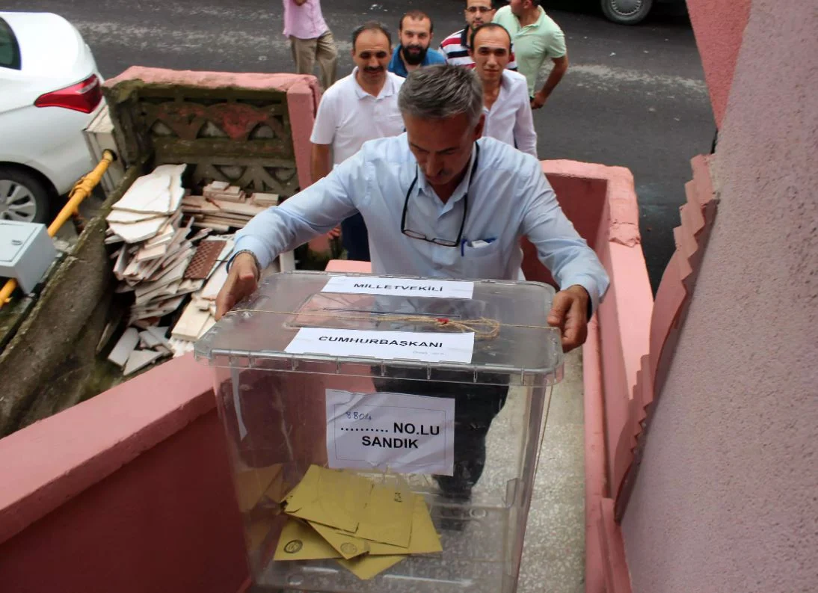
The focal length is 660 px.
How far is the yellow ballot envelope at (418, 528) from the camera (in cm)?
154.0
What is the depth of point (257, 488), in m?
1.621
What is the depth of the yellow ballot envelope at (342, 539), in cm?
149.9
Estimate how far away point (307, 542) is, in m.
1.549
